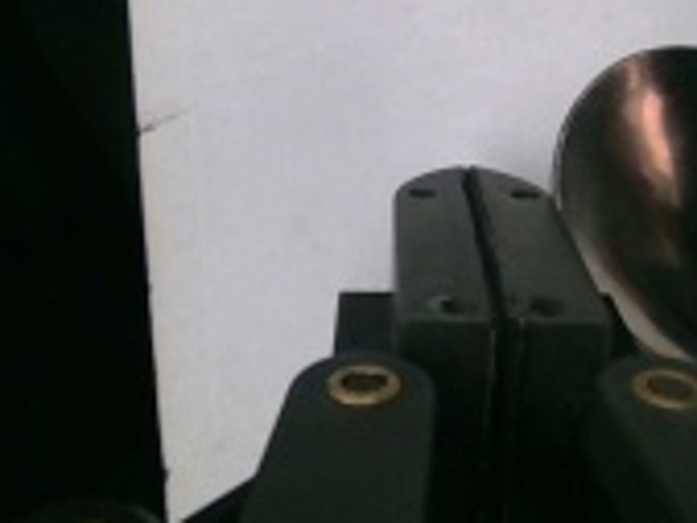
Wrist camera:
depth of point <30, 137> 8.7 in
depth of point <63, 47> 9.0 in
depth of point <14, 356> 8.1 in
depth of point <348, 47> 5.2 in
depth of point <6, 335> 8.1 in
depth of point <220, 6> 5.5 in
